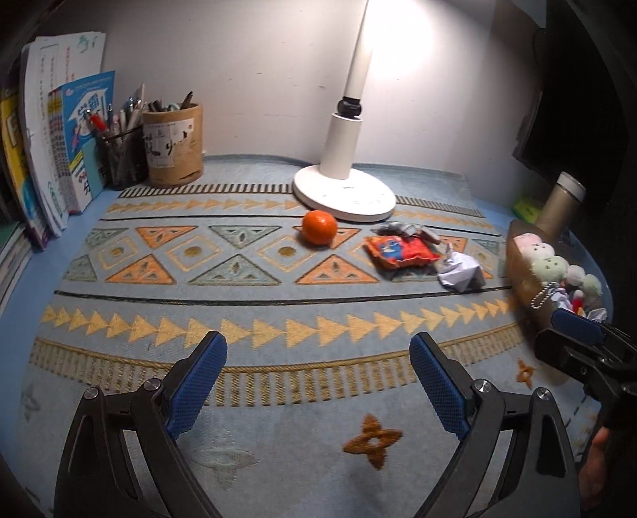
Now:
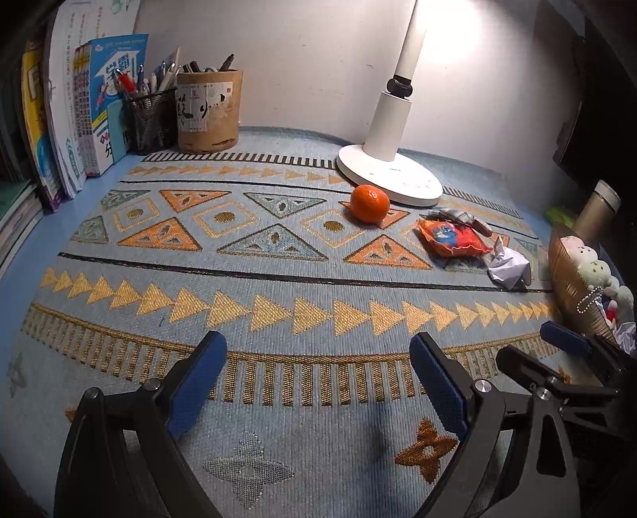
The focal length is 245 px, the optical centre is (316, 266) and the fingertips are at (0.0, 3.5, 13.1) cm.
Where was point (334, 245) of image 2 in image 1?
[287, 269]
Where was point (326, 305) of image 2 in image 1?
[279, 323]
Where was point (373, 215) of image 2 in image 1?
[322, 238]
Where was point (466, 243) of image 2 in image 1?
[412, 254]
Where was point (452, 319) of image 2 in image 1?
[396, 327]
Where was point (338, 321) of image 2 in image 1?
[289, 336]
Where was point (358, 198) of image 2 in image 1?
[307, 224]
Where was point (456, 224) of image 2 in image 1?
[403, 236]
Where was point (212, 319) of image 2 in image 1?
[188, 341]
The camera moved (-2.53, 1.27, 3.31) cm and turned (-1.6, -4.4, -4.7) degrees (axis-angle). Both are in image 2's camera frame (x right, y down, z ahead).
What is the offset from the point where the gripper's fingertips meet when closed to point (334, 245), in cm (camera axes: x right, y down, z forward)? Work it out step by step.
Same point in image 1: (287, 269)
Lens distortion: small
Without the rotation = (287, 269) rotated by (1.6, 4.4, 4.7) degrees = (306, 261)
Parallax in x = 306 - 334 = -28 px
Pixels from centre = 306 - 316 = -10 px
Depth = (focal length * move right - pixels from centre * move ahead) / parallax = (245 * (-2.53) - (-10) * 3.31) / (-28) = (-619.85 - (-33.1)) / (-28) = -586.75 / (-28) = 21.0 cm
Right of the camera = (x - centre x) * depth / focal length = (334 - 316) * 21.0 / 245 = 1.5 cm
Down from the camera = (y - centre y) * depth / focal length = (245 - 266) * 21.0 / 245 = -1.8 cm
From the fingertips = (right, down, depth) - fingertips = (1.5, -1.8, 21.0) - (0.0, 3.5, 13.1) = (1.5, -5.3, 7.9) cm
Between the fingers? no
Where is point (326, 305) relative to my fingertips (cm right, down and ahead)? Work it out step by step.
Same point in image 1: (279, 323)
Lens distortion: small
Without the rotation = (279, 323) rotated by (1.6, 4.4, 4.7) degrees = (294, 313)
Parallax in x = 294 - 326 = -32 px
Pixels from centre = 294 - 316 = -22 px
Depth = (focal length * move right - pixels from centre * move ahead) / parallax = (245 * (-2.53) - (-22) * 3.31) / (-32) = (-619.85 - (-72.82)) / (-32) = -547.03 / (-32) = 17.1 cm
Right of the camera = (x - centre x) * depth / focal length = (326 - 316) * 17.1 / 245 = 0.7 cm
Down from the camera = (y - centre y) * depth / focal length = (305 - 266) * 17.1 / 245 = 2.7 cm
From the fingertips = (right, down, depth) - fingertips = (0.7, 2.7, 17.1) - (0.0, 3.5, 13.1) = (0.7, -0.8, 4.0) cm
Between the fingers? no
